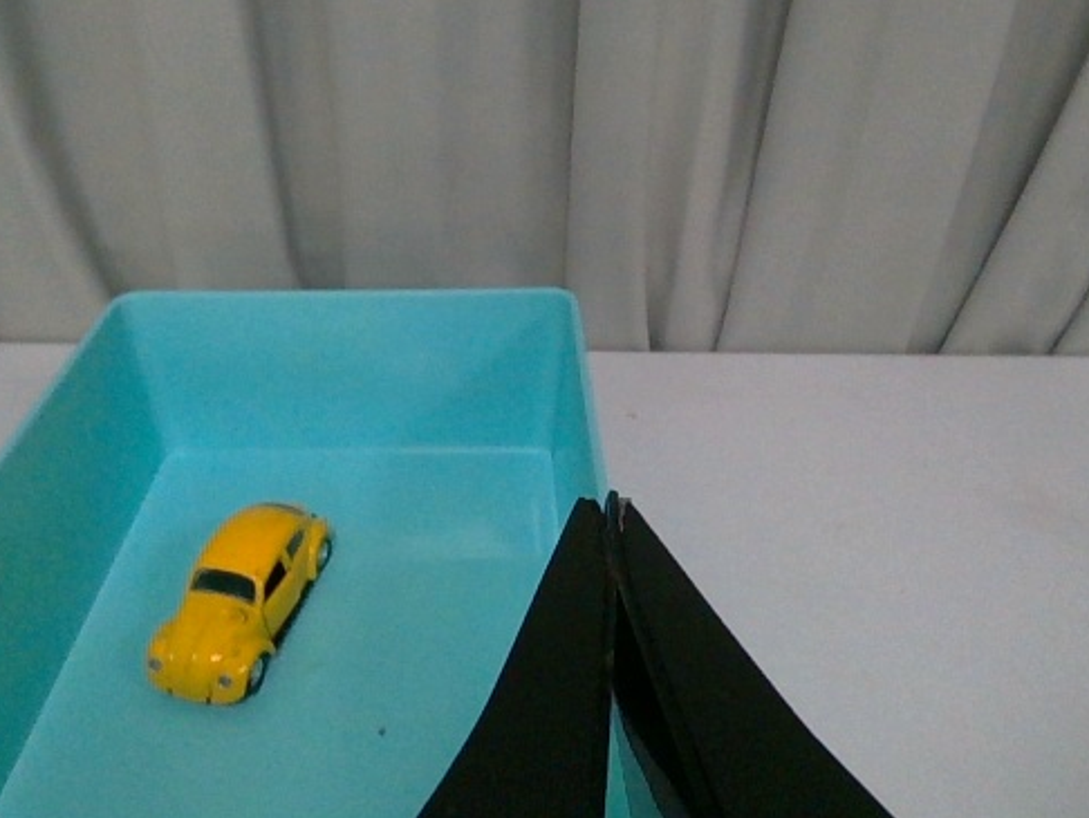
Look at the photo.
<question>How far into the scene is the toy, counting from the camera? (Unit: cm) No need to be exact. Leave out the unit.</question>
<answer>37</answer>
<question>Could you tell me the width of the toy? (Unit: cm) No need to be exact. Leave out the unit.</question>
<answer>4</answer>
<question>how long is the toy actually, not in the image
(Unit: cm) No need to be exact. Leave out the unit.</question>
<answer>9</answer>
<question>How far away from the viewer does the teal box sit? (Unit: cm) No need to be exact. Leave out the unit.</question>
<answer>39</answer>
